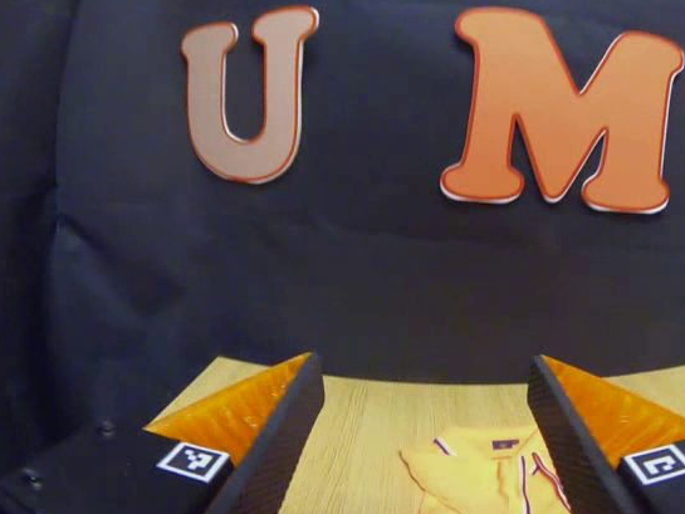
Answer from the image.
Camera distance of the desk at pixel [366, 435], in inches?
Looks like 18.3in.
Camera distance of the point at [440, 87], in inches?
Looks like 15.2in.
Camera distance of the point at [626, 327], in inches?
Looks like 18.1in.
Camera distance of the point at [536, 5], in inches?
Looks like 12.8in.
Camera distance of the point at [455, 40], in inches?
Looks like 14.3in.
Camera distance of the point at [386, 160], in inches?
Looks like 16.8in.
